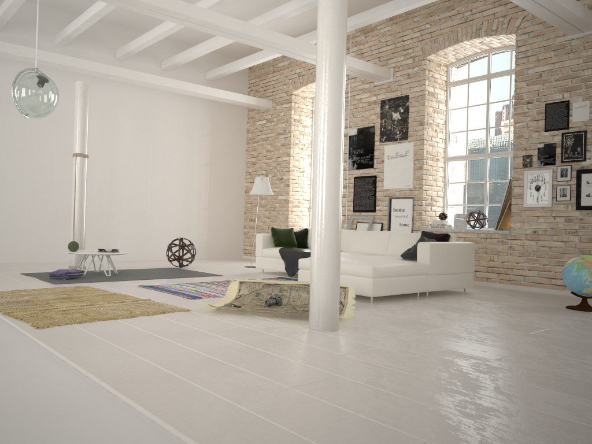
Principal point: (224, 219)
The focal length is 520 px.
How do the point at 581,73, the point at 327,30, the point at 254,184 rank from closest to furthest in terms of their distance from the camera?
the point at 327,30 < the point at 581,73 < the point at 254,184

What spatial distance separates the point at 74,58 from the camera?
29.6 ft

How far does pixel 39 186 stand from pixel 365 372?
800 cm

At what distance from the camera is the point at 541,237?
7.17m

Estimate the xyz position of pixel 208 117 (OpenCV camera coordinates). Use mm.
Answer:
(-367, -2337, 11844)

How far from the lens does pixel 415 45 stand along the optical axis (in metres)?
8.85

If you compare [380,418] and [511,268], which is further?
[511,268]

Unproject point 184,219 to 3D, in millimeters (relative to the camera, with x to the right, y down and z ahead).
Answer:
(-897, 14, 11481)

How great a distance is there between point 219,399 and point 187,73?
9.95 m

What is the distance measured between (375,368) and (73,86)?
859 cm

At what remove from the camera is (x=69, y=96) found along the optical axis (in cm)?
989

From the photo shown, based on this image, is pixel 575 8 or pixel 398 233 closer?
pixel 575 8

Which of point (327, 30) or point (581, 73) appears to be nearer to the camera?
point (327, 30)

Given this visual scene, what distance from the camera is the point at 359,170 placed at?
975 centimetres

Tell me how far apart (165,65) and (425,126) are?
5445 mm

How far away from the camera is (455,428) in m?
2.18

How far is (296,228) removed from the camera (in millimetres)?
11382

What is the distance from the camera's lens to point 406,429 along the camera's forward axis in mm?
2144

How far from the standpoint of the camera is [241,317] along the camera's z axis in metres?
4.61

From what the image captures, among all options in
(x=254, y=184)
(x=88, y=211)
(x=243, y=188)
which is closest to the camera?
(x=254, y=184)

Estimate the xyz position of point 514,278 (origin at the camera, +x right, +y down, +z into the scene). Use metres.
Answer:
(4.18, 0.85, 7.45)

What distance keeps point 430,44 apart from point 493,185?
2558 millimetres

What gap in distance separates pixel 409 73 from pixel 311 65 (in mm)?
2422
